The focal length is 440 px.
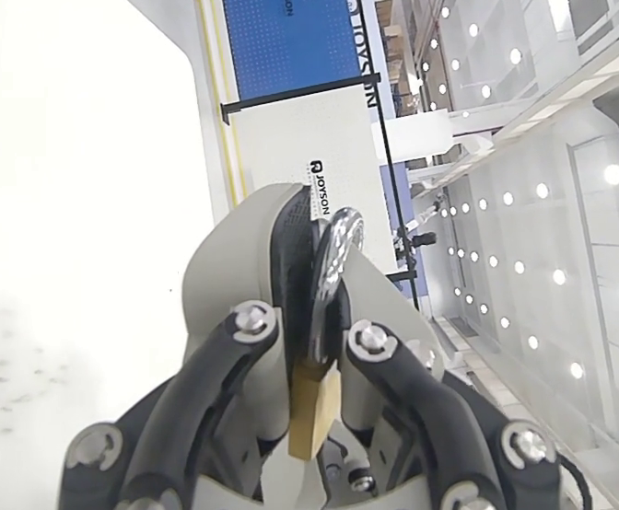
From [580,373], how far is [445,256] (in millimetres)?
2464

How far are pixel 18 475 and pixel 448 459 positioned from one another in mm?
298

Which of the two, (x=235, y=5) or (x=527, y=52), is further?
(x=527, y=52)

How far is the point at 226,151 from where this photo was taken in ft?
10.42

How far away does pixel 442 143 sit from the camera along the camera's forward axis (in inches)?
219.90

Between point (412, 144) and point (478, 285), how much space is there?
109.27 inches

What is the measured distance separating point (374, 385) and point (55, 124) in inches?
13.79

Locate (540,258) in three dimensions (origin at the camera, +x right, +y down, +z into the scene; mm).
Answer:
(3200, 49, 5971)

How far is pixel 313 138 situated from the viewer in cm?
314.9

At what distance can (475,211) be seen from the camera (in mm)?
6870

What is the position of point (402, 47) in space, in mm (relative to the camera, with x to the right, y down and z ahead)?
(1422, -3188, 6526)

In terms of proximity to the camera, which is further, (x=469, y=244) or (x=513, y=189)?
(x=469, y=244)

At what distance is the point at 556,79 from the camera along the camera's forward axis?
15.845 ft

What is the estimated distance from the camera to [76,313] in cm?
34.1

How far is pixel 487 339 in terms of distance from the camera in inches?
278.39

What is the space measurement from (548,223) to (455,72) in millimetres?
2665

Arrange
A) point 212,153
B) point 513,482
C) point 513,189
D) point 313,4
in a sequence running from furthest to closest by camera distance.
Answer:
point 513,189 → point 313,4 → point 212,153 → point 513,482

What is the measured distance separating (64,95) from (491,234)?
7179 mm

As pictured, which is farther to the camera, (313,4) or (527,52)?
(527,52)

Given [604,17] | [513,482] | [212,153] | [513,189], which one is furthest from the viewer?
[513,189]

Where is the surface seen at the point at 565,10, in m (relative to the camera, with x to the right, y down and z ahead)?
(2.877, -2.746, 4.610)

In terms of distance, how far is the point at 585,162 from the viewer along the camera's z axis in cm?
495.0

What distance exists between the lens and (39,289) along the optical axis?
0.30 m
